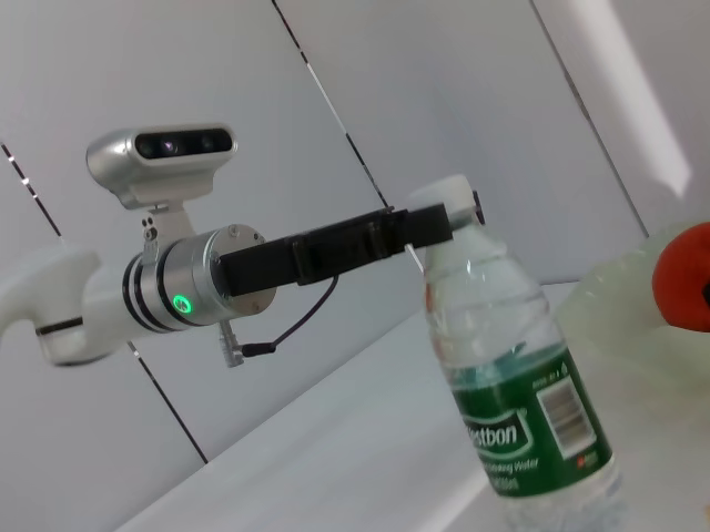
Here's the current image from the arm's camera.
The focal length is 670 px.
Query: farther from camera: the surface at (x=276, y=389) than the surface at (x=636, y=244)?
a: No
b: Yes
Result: b
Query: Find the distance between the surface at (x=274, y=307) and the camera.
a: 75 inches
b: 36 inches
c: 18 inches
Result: b
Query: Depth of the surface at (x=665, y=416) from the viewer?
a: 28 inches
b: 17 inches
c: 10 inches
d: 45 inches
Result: b
